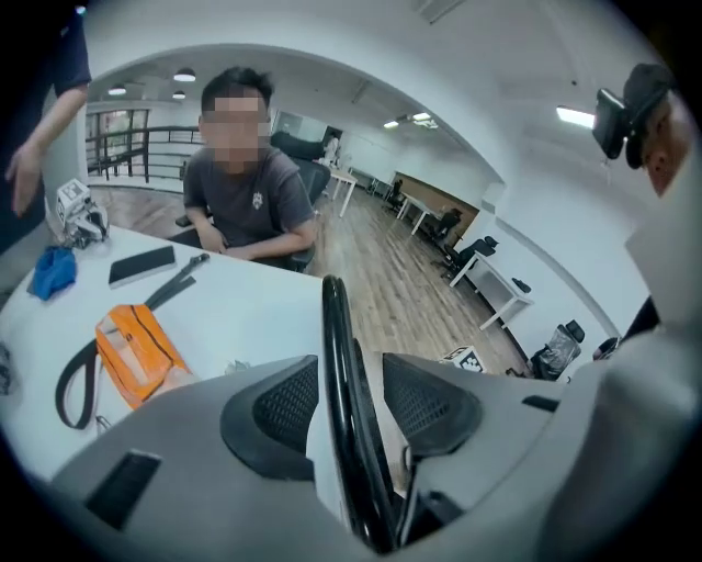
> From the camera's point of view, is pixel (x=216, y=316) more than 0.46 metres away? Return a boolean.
False
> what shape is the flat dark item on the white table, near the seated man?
It's a flat rectangle.
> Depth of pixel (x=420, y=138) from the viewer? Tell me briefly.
Roughly 4.81 metres from the viewpoint.
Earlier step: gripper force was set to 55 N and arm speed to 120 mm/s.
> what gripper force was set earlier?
55 N
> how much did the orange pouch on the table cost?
Can't tell the price of the orange pouch from a photo.
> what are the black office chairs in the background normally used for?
sitting at a desk
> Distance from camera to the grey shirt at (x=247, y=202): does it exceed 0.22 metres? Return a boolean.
True
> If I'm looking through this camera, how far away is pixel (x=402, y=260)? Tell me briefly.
Maybe 2.66 metres.
